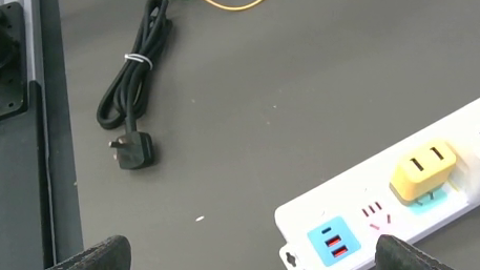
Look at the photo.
Which vertical edge of the picture, right or left, is furthest from the yellow plug at 426,166? Left.
The yellow plug at 426,166 gets reached by a sideways scan starting at the image centre if the scan goes which way, left or right? Right.
